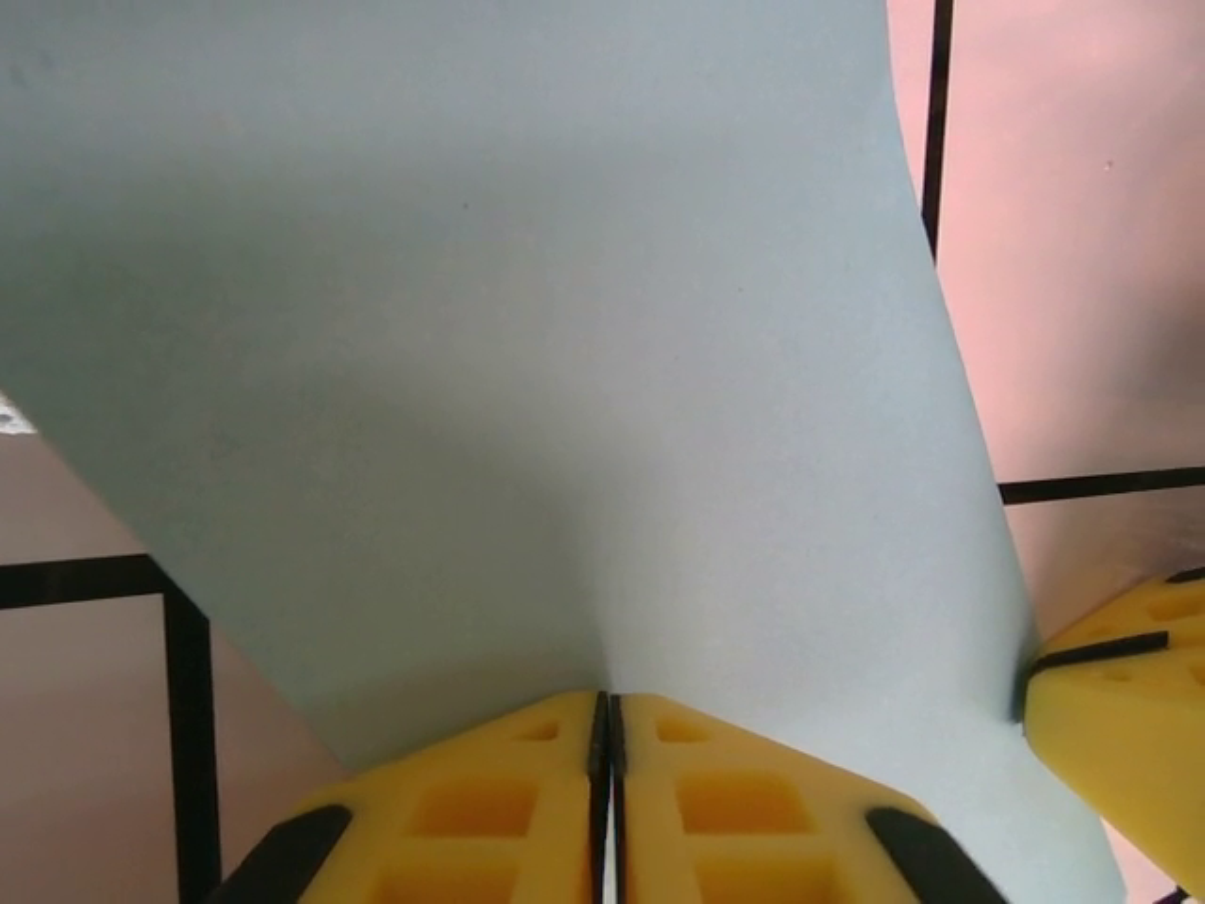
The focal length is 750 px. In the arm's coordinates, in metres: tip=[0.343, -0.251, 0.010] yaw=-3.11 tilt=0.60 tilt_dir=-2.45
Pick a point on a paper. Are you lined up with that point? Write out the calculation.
Paper: pixel (499, 343)
Going straight down, the gripper lands at: (602, 721)
Error right in the image ~ -0.012 m
Error up in the image ~ 0.048 m
Image right, in the arm's axes = (cos(yaw), sin(yaw)) = (cos(-3.11), sin(-3.11)) = (-1.000, -0.032)
Image up, in the arm's axes = (-sin(yaw), cos(yaw)) = (0.032, -1.000)
Move = error right * image right + error up * image up = -0.012 * (-1.000, -0.032) + 0.048 * (0.032, -1.000) = (0.014, -0.048) m
New position = tip + move = (0.343, -0.251) + (0.014, -0.048) = (0.357, -0.299) m
Distance to move = sqrt(0.014**2 + (-0.048)**2) = 0.050 m
Lined up (within 0.02 m)? 0.050 >= 0.02, so no
